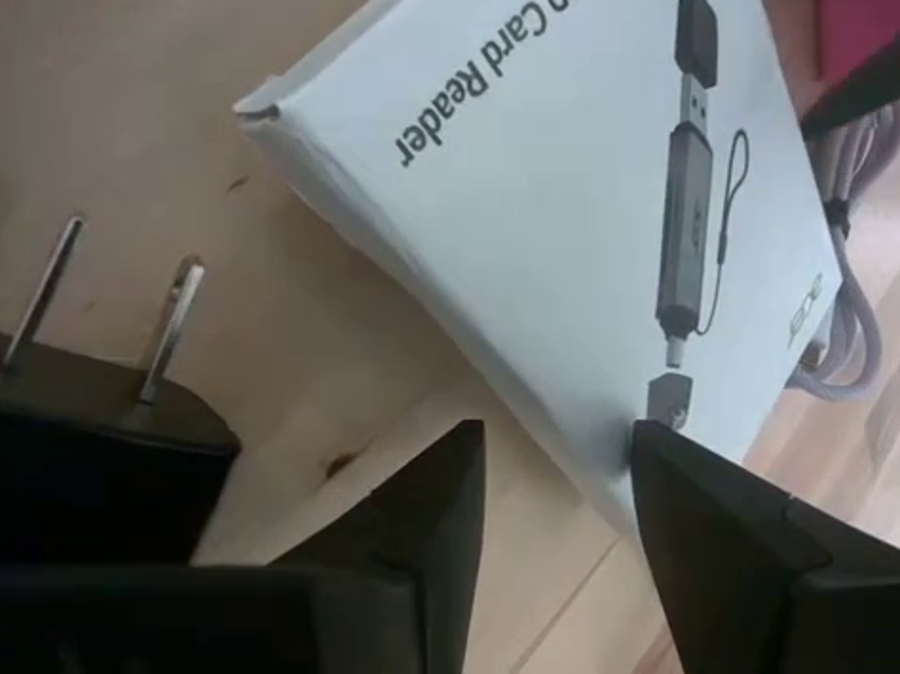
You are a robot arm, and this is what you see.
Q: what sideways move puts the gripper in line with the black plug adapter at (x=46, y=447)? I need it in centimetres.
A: Probably 5.1 cm left.
